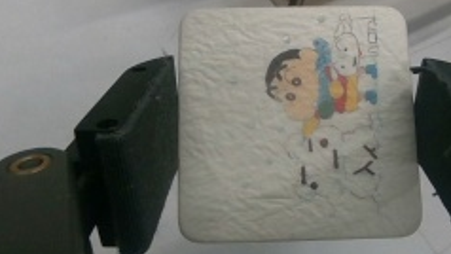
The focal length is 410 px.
### How wide should I open the fingers to get around the small square cartoon coaster near (298, 152)? Roughly is fine.
I'd estimate 6 centimeters.

